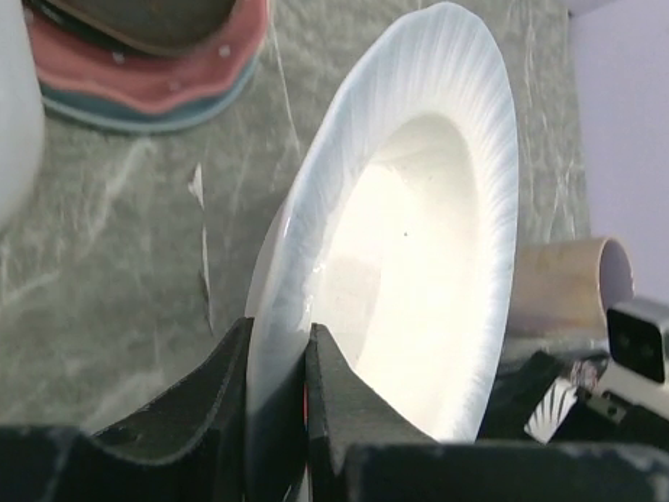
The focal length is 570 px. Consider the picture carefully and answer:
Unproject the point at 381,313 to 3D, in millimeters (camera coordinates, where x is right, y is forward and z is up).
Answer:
(17, 212, -23)

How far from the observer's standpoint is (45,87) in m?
0.25

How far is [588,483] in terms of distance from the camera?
0.03 metres

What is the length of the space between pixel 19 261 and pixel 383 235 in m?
0.17

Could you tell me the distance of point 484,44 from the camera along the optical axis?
17.5 centimetres

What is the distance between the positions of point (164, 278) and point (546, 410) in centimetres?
25.0

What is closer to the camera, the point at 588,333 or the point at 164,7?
the point at 164,7

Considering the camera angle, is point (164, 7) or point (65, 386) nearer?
point (65, 386)

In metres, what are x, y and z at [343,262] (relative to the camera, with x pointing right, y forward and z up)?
(0.003, 0.184, -0.004)

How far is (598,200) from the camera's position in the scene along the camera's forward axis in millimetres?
793

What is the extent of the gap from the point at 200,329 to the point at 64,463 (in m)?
0.29

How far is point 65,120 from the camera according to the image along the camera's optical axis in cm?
28.1

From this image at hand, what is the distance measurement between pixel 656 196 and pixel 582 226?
10.2 cm

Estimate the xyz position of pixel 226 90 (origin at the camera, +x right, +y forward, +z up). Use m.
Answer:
(-0.062, 0.323, 0.092)

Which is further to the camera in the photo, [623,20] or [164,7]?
[623,20]

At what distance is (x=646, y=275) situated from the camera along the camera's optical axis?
2.471ft

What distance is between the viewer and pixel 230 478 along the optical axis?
0.288 feet

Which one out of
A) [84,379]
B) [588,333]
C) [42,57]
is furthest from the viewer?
[588,333]

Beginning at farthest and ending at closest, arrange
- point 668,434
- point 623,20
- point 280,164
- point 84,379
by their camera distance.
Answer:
point 623,20, point 280,164, point 668,434, point 84,379

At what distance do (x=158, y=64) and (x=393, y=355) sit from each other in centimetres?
19.4

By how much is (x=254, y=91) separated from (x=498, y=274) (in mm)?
214

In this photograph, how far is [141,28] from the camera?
280mm

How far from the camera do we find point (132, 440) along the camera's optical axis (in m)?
0.07
